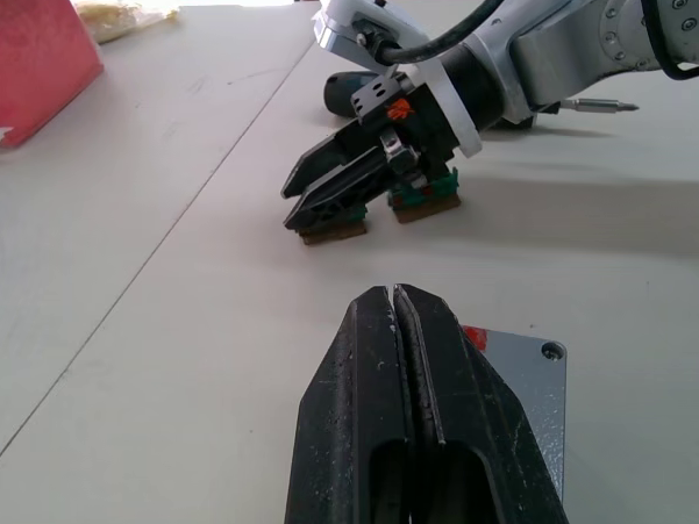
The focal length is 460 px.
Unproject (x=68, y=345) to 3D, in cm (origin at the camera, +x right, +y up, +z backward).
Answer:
(-16.8, -5.0, -27.2)

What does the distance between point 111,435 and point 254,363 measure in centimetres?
7.9

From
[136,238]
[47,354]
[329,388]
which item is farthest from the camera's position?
[136,238]

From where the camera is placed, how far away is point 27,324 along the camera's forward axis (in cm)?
28.6

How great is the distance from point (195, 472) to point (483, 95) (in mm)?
234

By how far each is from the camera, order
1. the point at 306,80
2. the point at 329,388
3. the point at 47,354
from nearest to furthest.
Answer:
the point at 329,388, the point at 47,354, the point at 306,80

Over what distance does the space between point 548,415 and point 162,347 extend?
0.677ft

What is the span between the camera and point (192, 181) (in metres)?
0.372

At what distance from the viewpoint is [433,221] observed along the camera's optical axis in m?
0.298

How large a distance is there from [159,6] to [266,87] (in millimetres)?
285

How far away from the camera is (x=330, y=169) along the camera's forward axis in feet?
0.918

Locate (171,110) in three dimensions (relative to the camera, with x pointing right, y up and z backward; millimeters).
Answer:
(-180, 153, -464)

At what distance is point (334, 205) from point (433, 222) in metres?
0.068

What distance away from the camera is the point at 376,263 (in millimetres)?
280

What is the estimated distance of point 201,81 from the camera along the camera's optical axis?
50.1cm

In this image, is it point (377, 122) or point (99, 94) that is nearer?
point (377, 122)

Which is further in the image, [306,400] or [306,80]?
[306,80]

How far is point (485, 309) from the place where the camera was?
24.6cm

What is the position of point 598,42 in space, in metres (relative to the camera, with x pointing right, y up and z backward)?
(0.120, 0.106, -0.221)

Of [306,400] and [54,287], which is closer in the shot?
[306,400]

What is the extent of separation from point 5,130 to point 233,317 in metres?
0.331

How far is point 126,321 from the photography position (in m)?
0.280

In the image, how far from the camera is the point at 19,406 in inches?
9.71
